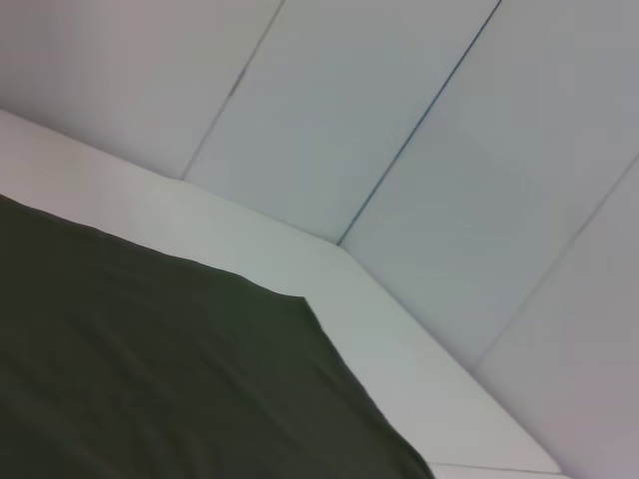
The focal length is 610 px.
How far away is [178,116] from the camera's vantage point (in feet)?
3.006

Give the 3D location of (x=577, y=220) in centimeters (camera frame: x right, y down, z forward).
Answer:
(40.1, -3.6, 92.9)

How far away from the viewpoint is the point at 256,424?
0.472 m

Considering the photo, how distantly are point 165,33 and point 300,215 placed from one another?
0.420m

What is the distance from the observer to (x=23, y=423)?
33.6 cm

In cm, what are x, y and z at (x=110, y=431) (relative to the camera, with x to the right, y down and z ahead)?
(-12.2, 11.4, 37.1)

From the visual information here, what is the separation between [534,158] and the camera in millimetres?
1006

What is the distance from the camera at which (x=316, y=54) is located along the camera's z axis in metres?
0.985

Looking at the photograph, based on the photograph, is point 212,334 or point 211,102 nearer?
point 212,334

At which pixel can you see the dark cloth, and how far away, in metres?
(150,370), 0.452 metres

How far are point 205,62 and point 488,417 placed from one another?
64.5 cm

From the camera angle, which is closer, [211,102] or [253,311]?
[253,311]

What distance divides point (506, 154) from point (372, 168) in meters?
0.256

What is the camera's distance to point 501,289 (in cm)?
98.5

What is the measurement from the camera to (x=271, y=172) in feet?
3.469

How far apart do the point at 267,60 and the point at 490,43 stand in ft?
1.439

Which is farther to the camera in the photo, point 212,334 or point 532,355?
point 532,355

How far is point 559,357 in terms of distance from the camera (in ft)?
2.926
